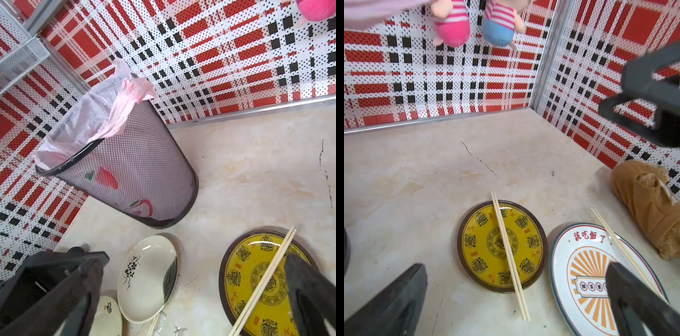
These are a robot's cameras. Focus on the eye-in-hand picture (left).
Advance the TCP 10 inches along its approach direction: would it remain short of the small flower plate at column 150, row 275?
no
Lateral shift needed to align the end effector with the small flower plate at column 150, row 275 (inches)? Roughly is fine. Leave out the unit. Count right as positive.
-4
